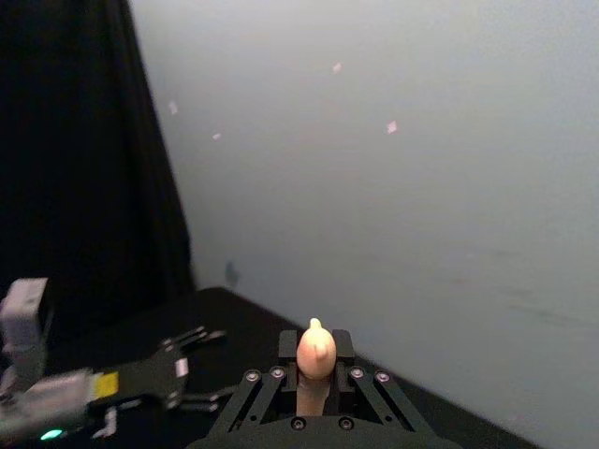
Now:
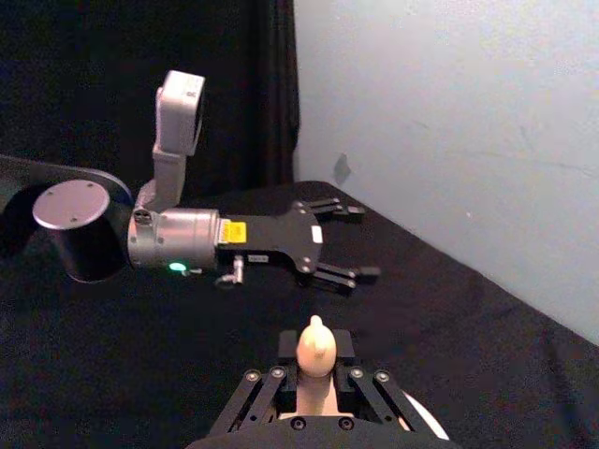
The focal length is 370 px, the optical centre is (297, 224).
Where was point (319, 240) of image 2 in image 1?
[184, 372]
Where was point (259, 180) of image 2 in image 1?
[160, 295]
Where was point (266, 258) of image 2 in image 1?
[138, 402]
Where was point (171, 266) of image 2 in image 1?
[45, 436]
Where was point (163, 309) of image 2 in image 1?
out of view
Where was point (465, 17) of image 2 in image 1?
[286, 154]
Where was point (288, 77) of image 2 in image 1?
[170, 199]
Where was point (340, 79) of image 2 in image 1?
[212, 198]
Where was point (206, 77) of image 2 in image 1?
[89, 213]
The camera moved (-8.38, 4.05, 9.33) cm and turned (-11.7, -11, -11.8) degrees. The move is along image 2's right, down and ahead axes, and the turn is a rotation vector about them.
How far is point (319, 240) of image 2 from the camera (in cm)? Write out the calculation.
In image 1: (184, 372)
Lens distortion: small
Corrected for the turn = (184, 372) rotated by (11.7, 11, 11.8) degrees = (244, 269)
Shift in x = 244 - 319 = -75 px
Pixels from centre = 244 - 297 = -53 px
Depth = (focal length × move right - pixels from centre × move ahead) / shift = (370 × (-8.38) - (-53) × 9.33) / (-75) = (-3100.6 - (-494.49)) / (-75) = -2606.11 / (-75) = 34.7 cm
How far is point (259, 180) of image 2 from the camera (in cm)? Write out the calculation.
In image 1: (160, 295)
Lens distortion: small
Corrected for the turn = (160, 295) rotated by (11.7, 11, 11.8) degrees = (234, 197)
Shift in x = 234 - 259 = -25 px
Pixels from centre = 234 - 297 = -63 px
Depth = (focal length × move right - pixels from centre × move ahead) / shift = (370 × (-8.38) - (-63) × 9.33) / (-25) = (-3100.6 - (-587.79)) / (-25) = -2512.81 / (-25) = 100.5 cm
